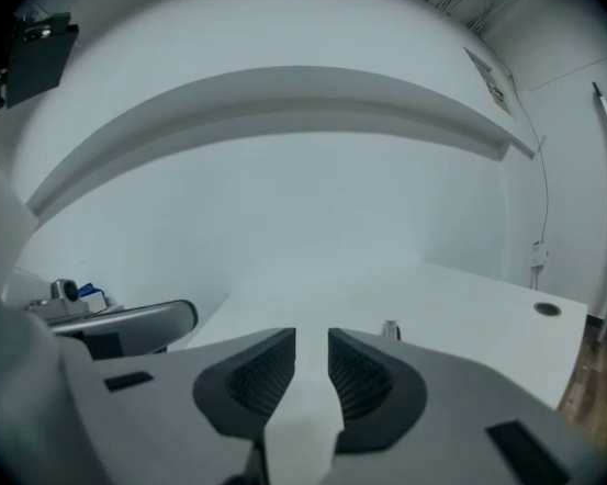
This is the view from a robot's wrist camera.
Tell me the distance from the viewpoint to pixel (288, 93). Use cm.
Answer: 49.0 cm
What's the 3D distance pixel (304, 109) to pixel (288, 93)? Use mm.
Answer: 84 mm
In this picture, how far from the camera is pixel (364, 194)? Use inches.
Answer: 23.1 in
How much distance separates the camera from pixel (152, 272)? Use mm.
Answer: 532 mm
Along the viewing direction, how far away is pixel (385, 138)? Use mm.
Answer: 572 mm
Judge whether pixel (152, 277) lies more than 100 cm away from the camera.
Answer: no
